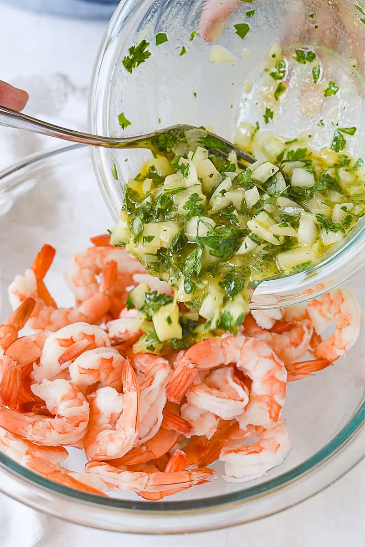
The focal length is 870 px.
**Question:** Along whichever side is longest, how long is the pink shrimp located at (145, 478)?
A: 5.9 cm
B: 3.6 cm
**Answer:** A

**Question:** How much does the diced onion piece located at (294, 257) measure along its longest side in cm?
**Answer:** 1.9 cm.

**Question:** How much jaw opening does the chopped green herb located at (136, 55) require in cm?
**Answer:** 1.0 cm.

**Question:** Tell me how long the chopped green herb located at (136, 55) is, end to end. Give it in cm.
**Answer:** 1.9 cm.

